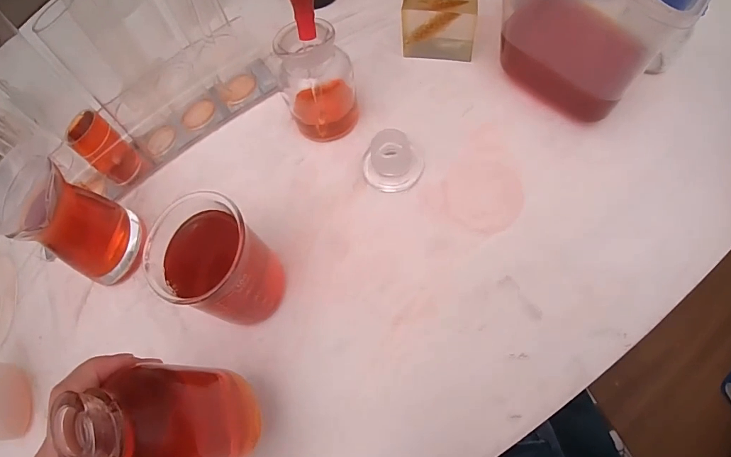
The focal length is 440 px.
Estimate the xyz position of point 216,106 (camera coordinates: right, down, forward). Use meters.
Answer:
(-0.112, -0.096, 0.311)

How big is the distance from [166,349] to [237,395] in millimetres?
82

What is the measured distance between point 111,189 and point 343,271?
20.3 cm

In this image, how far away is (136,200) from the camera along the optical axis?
29.5 centimetres

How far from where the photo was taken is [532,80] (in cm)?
26.7

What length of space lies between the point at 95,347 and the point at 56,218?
0.10 m

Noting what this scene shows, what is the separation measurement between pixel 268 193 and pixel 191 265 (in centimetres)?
7.4

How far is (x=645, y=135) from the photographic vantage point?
27.0cm

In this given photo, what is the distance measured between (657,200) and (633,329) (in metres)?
0.09

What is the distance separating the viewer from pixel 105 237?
0.884 feet

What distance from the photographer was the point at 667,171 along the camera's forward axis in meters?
0.26

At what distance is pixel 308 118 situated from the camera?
28.1 cm

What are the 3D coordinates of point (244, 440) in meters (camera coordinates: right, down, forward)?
(-0.063, 0.102, 0.193)

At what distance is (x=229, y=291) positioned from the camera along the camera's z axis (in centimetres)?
19.3

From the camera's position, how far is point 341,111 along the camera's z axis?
274 millimetres

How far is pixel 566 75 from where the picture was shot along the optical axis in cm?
24.4

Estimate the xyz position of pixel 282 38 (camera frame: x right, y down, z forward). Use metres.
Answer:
(-0.048, -0.110, 0.230)
